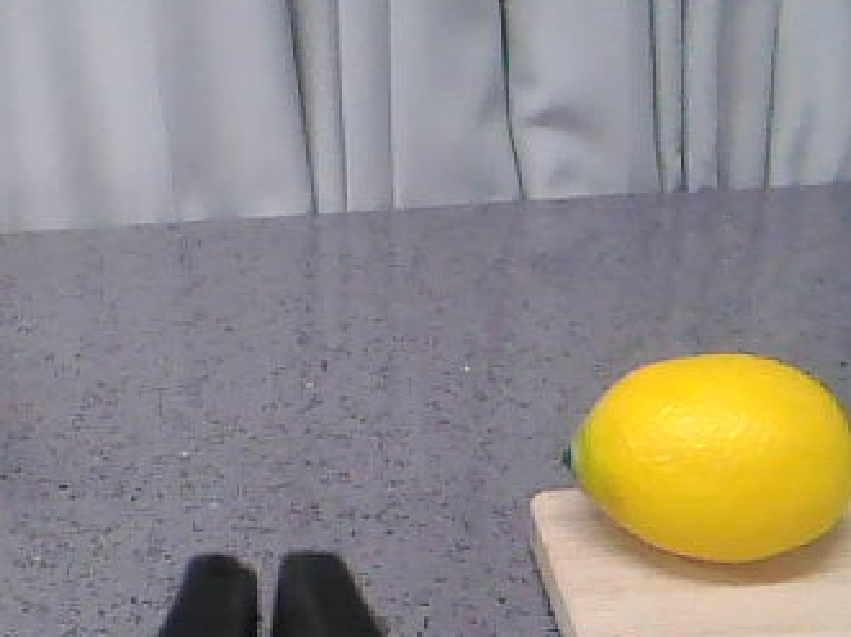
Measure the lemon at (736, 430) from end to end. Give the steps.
Physical size: about 7.1 cm
Edge pixels: (663, 551), (778, 363)
Apparent size = sqrt((778 - 663)^2 + (551 - 363)^2) = 220 px
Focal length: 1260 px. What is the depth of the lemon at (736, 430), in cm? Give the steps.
Depth = focal length * physical size / apparent size = 1260 * 7.1 / 220 = 40.7 cm
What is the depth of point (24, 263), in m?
0.713
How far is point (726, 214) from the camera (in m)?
0.720
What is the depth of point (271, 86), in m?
0.722
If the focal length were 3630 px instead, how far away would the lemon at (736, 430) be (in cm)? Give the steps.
Depth = focal length * physical size / apparent size = 3630 * 7.1 / 220 = 117.2 cm
